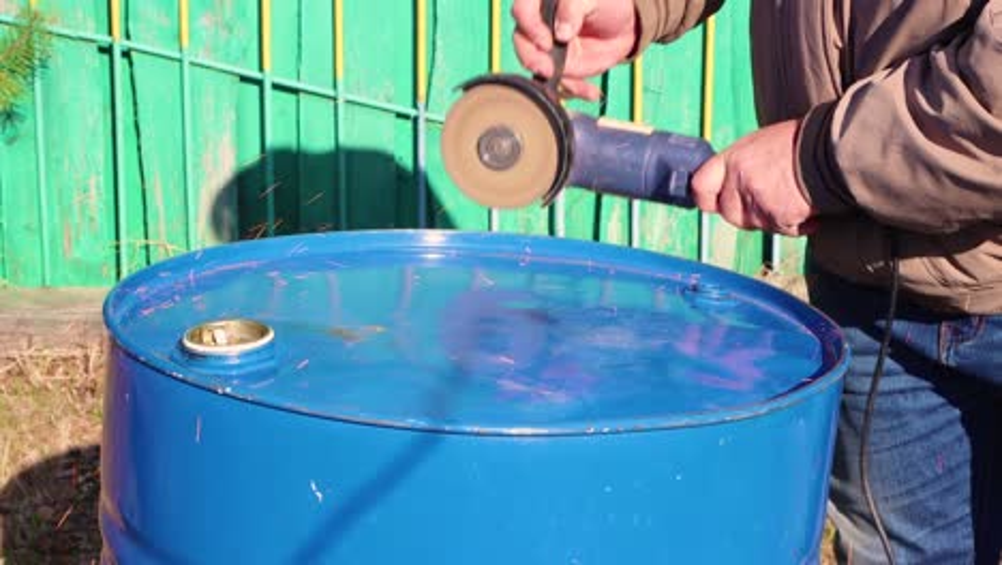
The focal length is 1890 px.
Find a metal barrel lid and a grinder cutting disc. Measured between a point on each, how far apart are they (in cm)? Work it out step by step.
Metal barrel lid: pixel (478, 334), depth ≈ 148.8 cm
Grinder cutting disc: pixel (506, 142), depth ≈ 161.0 cm
Difference in the image plane ≈ 16.3 cm
Depth difference = 161.0 − 148.8 = 12.2 cm
Distance = √(difference in the image plane² + depth difference²) = √(16.3² + 12.2²) = 20.4 cm
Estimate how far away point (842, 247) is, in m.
1.608
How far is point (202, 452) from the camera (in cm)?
132.1
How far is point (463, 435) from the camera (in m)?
1.274
